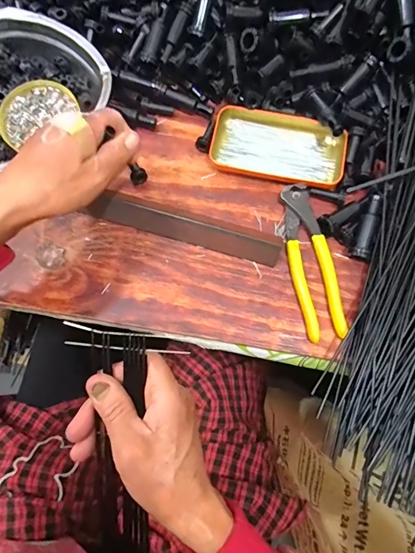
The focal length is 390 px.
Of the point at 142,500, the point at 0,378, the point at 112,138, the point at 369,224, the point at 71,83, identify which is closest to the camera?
the point at 142,500

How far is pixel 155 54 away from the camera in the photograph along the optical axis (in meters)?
0.446

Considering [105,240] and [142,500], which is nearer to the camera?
[142,500]

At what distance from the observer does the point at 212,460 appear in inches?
20.05

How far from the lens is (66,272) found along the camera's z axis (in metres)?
0.411

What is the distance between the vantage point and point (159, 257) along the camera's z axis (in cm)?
41.5

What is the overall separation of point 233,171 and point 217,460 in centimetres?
36.5

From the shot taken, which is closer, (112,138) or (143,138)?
(112,138)

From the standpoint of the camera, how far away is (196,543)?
0.264 m

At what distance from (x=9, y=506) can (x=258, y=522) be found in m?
0.302

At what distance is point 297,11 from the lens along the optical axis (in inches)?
16.83

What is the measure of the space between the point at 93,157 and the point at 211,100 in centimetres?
21.5

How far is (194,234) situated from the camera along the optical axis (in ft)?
1.366

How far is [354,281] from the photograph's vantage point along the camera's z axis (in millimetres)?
408

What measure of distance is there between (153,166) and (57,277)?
0.161 metres

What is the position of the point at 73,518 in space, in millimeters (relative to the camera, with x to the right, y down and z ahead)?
(-160, 289, 468)

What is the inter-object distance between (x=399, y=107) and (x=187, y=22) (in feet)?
0.843

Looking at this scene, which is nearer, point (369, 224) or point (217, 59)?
point (369, 224)

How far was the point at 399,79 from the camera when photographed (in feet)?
1.480

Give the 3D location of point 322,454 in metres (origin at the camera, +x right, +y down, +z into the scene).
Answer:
(0.240, 0.369, 0.815)

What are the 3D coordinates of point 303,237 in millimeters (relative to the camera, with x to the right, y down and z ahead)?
(102, -42, 418)

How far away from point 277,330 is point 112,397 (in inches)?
7.07

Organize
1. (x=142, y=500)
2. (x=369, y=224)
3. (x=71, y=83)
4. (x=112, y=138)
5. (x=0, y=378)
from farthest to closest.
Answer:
1. (x=0, y=378)
2. (x=71, y=83)
3. (x=369, y=224)
4. (x=112, y=138)
5. (x=142, y=500)
